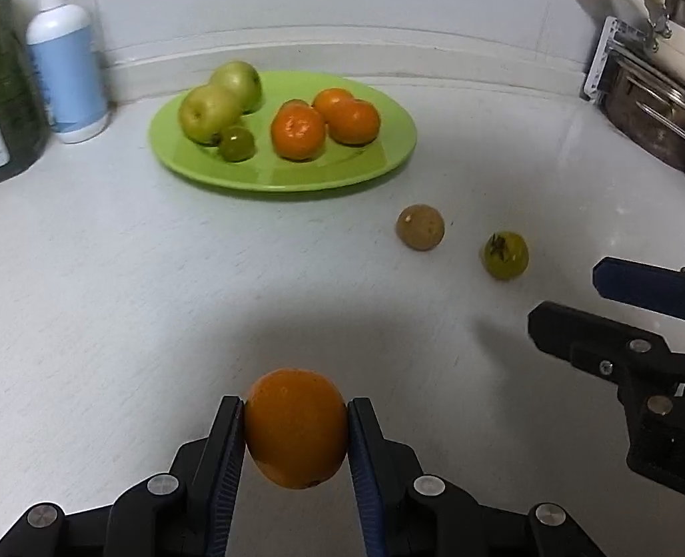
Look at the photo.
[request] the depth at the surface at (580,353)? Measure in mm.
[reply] Around 116 mm.
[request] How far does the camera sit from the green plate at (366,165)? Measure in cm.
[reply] Roughly 28.3 cm from the viewpoint.
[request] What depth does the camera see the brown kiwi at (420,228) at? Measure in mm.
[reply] Roughly 243 mm from the viewpoint.
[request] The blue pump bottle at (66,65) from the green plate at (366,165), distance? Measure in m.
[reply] Best guess: 0.270 m.
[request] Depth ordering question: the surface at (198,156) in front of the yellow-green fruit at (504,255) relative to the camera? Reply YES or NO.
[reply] NO
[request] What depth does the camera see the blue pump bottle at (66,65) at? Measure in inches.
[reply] It's roughly 10.1 in from the lens.
